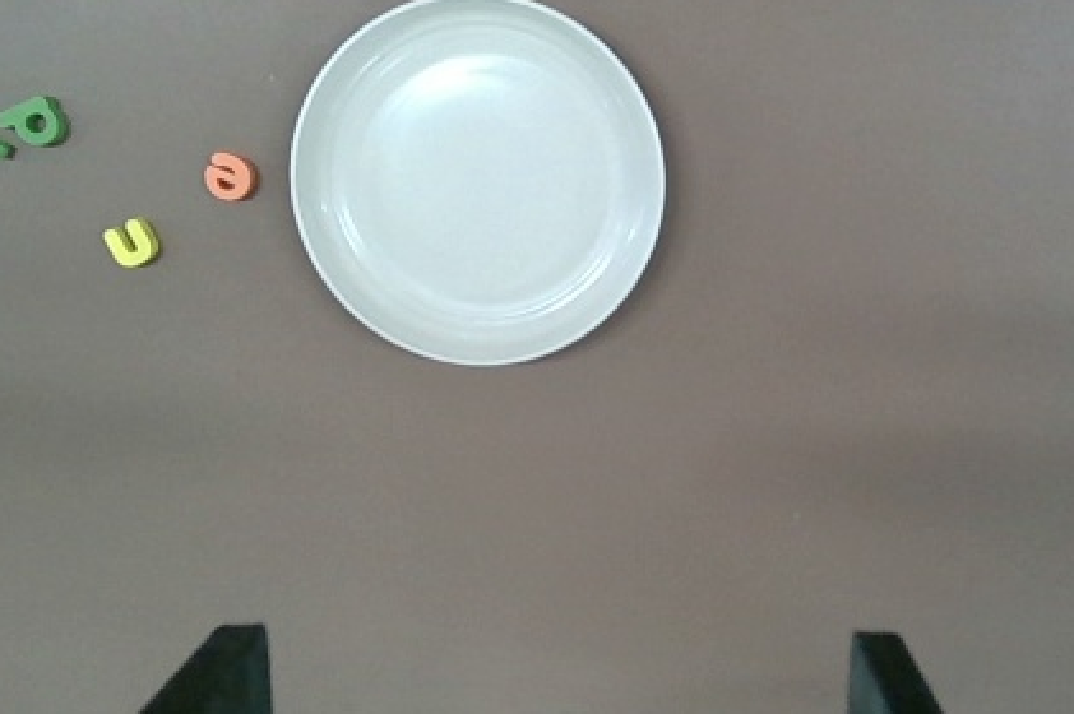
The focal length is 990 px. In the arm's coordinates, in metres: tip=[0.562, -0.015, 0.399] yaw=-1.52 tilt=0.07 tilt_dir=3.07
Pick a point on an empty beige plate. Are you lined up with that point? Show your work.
Empty beige plate: pixel (478, 177)
Going straight down, the gripper lands at: (613, 270)
Offset right in the image ~ -0.075 m
Offset up in the image ~ 0.051 m
Image right, in the arm's axes = (cos(yaw), sin(yaw)) = (cos(-1.52), sin(-1.52)) = (0.051, -0.999)
Image up, in the arm's axes = (-sin(yaw), cos(yaw)) = (0.999, 0.051)
Move = offset right * image right + offset up * image up = -0.075 * (0.051, -0.999) + 0.051 * (0.999, 0.051) = (0.047, 0.078) m
Goal = tip + move = (0.562, -0.015) + (0.047, 0.078) = (0.609, 0.063) m
Length of the move = sqrt(0.047**2 + 0.078**2) = 0.091 m
Lined up (within 0.02 m)? 0.091 >= 0.02, so no
